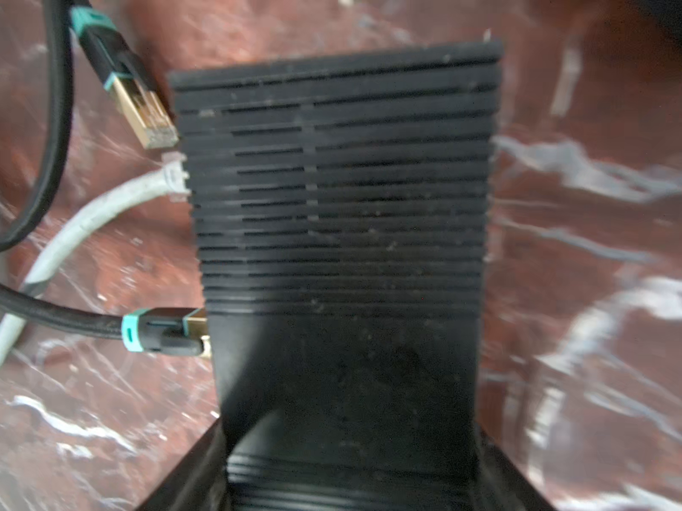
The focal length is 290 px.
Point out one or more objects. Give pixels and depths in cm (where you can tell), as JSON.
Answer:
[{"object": "cable", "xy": [53, 312]}, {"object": "switch", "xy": [341, 199]}, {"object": "plug", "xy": [164, 331], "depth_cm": 9.8}]

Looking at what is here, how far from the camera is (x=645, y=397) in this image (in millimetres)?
77

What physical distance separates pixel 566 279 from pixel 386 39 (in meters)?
0.079

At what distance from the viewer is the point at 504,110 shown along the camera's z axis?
75 mm

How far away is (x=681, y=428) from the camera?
0.076 meters

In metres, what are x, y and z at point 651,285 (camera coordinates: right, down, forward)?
(0.078, 0.007, 0.072)

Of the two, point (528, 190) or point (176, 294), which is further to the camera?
point (176, 294)

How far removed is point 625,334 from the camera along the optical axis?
0.075 m

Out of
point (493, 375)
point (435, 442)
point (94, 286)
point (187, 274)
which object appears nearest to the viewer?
point (435, 442)

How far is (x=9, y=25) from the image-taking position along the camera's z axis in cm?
12.7

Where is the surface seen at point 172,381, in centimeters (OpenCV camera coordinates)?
(-8.1, 5.7, 13.9)

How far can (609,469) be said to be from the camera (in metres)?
0.083

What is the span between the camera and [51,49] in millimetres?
93

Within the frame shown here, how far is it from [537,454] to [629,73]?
10.0 cm

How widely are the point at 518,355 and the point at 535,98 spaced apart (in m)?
0.066

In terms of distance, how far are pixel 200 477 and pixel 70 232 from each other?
93mm

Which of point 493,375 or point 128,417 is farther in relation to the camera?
point 128,417

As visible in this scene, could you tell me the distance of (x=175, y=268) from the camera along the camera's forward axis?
12.3 centimetres
